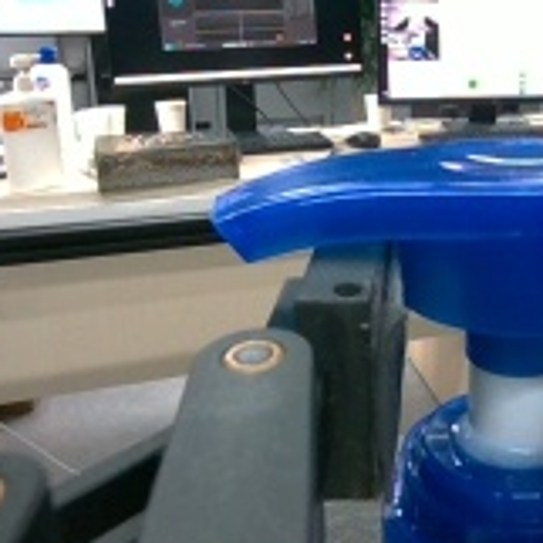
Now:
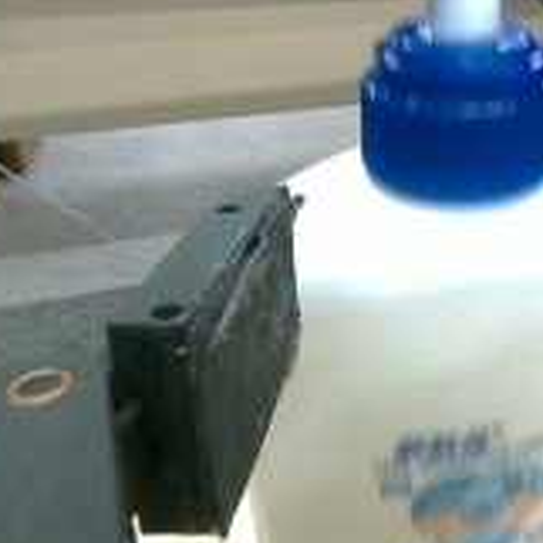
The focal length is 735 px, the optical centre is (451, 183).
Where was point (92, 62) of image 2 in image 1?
[107, 322]
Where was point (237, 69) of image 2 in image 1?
[245, 321]
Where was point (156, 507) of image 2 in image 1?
on the gripper
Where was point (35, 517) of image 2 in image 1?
on the gripper
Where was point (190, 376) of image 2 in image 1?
on the gripper
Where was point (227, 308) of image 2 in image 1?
on the gripper
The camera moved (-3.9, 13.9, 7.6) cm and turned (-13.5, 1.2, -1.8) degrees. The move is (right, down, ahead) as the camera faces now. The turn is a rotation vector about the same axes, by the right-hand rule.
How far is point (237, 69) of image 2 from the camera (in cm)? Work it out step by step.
Match in image 1: (245, 321)
Lens distortion: small
Without the rotation = (245, 321) rotated by (13.5, -1.2, 1.8) degrees = (230, 140)
Shift in y = 140 - 69 = 71 px
Pixels from centre = 140 - 183 = -43 px
Depth = (focal length × move down - pixels from centre × move ahead) / shift = (735 × 13.9 - (-43) × 7.6) / 71 = (10216.5 - (-326.8)) / 71 = 10543.3 / 71 = 148.5 cm
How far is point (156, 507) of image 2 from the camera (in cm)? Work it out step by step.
Match in image 1: it moves with the camera, so can't triangulate
Estimated depth ≈ 7.3 cm
